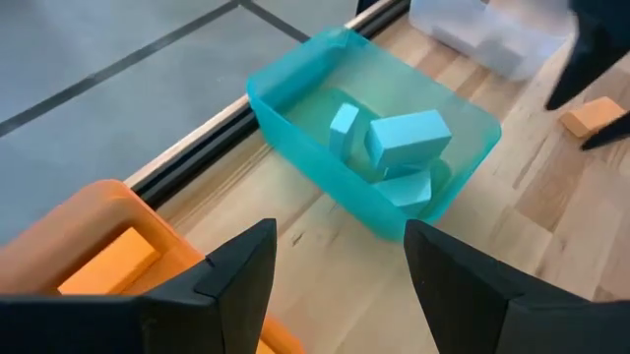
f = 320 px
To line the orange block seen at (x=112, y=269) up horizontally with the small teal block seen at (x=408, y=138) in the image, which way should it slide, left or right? right
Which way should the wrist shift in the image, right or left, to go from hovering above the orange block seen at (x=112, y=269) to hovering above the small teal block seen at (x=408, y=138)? right
